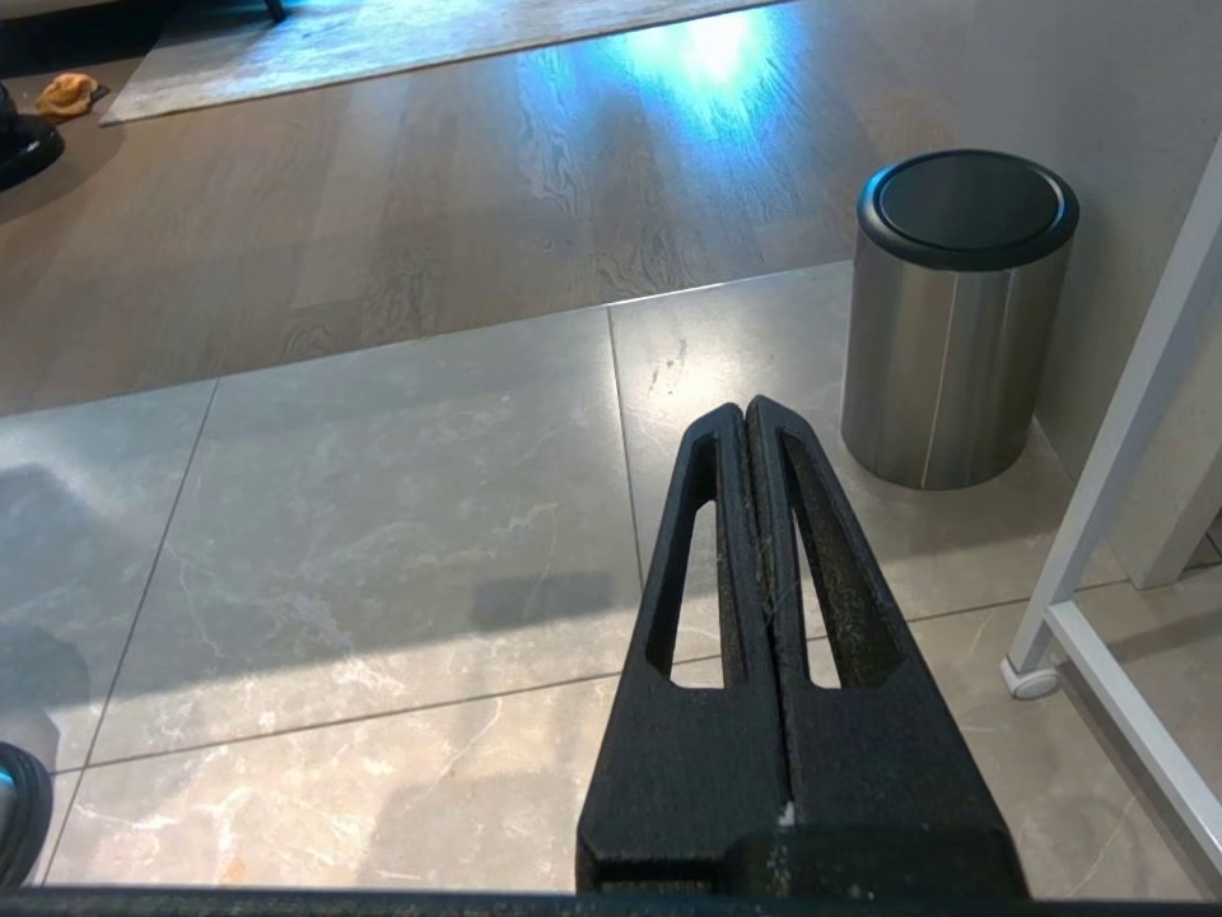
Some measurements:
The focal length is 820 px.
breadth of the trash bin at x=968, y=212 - 0.193m
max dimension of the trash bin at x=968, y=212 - 0.359m
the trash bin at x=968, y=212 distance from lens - 0.774m
